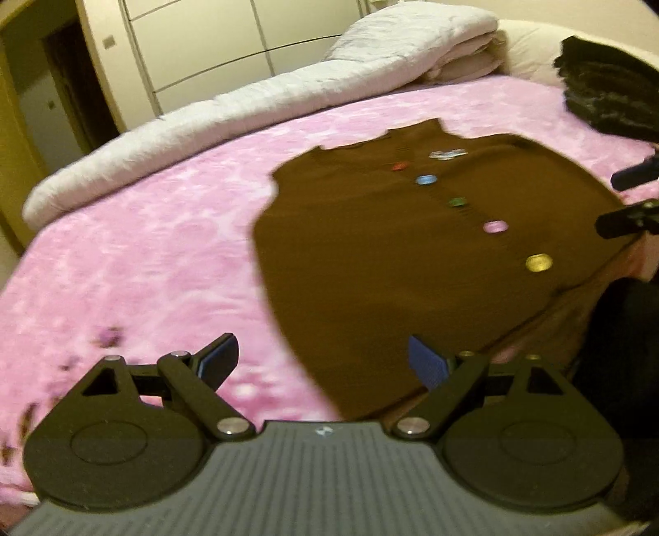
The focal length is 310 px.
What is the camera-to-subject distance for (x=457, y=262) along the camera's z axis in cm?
26.3

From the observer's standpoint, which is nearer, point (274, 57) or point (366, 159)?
point (366, 159)

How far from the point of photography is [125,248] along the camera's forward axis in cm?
47.3

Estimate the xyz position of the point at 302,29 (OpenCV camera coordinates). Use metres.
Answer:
(-0.158, -1.598, 1.663)

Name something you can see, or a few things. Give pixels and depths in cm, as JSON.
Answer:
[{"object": "brown knit vest", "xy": [391, 264], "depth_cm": 28.1}, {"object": "pink floral bedspread", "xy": [136, 256], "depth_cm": 43.8}]

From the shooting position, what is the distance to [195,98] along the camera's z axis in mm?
1639

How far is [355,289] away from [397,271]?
4.2 centimetres

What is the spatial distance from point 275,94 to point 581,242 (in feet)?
2.81

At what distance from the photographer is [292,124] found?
813 millimetres

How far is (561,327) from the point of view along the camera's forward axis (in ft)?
0.63

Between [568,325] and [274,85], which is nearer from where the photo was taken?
[568,325]

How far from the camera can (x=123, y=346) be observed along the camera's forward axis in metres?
0.28

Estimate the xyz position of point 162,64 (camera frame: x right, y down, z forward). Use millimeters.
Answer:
(-1031, -1244, 1428)

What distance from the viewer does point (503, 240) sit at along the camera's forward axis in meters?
0.27

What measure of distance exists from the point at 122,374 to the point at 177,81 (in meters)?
2.07

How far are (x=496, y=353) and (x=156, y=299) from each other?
0.36 meters

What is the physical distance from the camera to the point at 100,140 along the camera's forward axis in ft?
6.47
